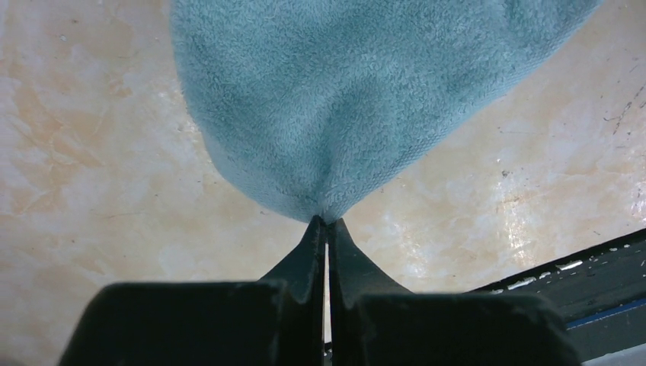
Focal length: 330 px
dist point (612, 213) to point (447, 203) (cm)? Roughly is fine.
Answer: It comes to 11 centimetres.
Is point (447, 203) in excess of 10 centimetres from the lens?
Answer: Yep
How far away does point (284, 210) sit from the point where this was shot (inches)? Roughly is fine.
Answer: Its depth is about 6 inches.
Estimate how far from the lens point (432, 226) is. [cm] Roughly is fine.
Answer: It's 20 centimetres away.
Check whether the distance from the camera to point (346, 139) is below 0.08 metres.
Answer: Nope
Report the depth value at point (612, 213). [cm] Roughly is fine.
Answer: The camera is 21 centimetres from point (612, 213).
